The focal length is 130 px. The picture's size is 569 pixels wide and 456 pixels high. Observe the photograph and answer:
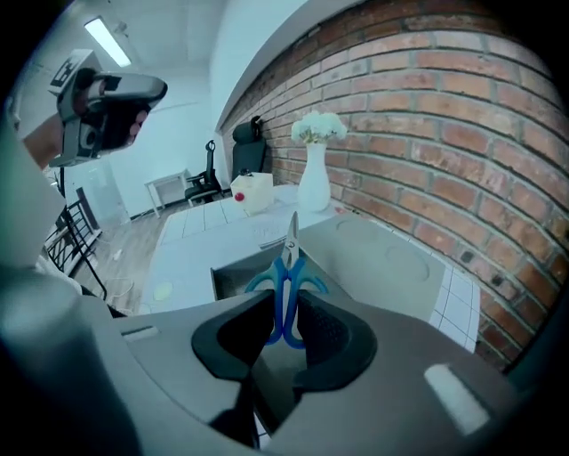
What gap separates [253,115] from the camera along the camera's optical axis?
0.855 meters

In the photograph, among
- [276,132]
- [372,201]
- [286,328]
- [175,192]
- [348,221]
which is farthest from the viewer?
[175,192]

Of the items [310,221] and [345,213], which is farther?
[310,221]

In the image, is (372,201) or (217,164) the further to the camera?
(217,164)

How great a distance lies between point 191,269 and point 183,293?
0.055 metres

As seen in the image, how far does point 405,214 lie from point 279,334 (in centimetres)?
38.5

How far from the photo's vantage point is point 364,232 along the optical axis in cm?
23.5

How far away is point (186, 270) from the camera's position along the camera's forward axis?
0.227m

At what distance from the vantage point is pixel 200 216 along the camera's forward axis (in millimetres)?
419

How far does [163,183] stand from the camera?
2.010 metres

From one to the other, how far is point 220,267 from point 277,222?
21.2 centimetres

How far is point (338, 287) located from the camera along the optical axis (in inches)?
5.95

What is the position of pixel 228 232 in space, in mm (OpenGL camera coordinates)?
(-150, -20, -334)

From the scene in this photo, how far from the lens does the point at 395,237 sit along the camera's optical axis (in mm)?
217

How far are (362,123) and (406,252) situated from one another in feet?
1.161

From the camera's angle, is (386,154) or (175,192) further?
(175,192)

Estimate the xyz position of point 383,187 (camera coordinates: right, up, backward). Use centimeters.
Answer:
(27.0, 10.4, -31.3)

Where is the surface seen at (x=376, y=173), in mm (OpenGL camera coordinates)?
(254, 145, -318)

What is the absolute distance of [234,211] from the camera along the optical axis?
1.439ft

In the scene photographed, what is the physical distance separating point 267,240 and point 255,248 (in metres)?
0.033

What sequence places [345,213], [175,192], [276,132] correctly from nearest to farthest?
1. [345,213]
2. [276,132]
3. [175,192]

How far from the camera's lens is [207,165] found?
74.82 inches

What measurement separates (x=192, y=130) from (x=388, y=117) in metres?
3.343
